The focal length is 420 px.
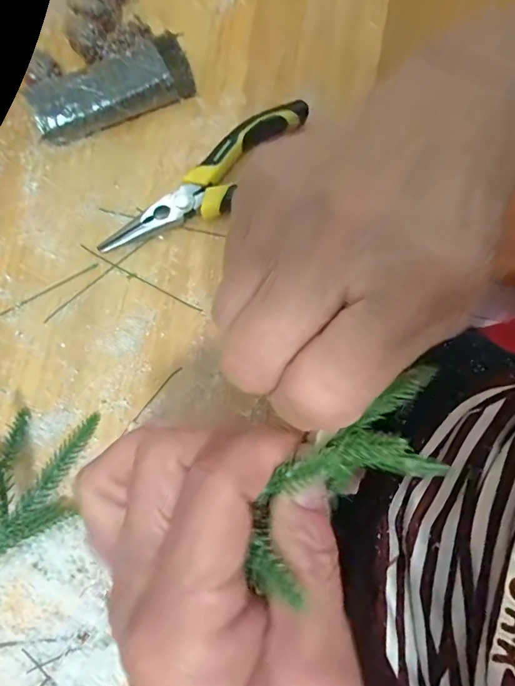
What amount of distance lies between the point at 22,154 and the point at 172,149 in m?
0.102

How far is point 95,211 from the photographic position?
0.275m

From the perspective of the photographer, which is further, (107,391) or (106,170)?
(106,170)

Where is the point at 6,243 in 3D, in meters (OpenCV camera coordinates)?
(-0.162, -0.064, 0.270)

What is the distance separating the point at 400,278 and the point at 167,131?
249mm

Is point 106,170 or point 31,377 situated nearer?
point 31,377

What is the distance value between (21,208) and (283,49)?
21.6 cm

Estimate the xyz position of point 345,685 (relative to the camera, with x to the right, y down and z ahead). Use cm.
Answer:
(2.2, 8.5, 10.4)

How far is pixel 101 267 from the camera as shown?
267mm

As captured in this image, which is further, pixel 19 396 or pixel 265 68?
pixel 265 68

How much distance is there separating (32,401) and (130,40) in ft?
0.806

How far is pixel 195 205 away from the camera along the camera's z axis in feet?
0.865

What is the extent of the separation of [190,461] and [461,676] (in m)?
0.236

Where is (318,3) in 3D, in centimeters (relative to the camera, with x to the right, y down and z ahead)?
(4.5, -25.0, 30.7)

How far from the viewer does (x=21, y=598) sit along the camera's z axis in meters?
0.226

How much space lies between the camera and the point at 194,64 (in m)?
0.298

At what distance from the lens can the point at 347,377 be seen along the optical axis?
0.102m

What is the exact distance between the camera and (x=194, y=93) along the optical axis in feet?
0.942

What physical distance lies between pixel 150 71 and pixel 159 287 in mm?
141

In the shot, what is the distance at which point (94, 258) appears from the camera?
0.268 m

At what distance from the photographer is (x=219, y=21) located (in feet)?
1.000
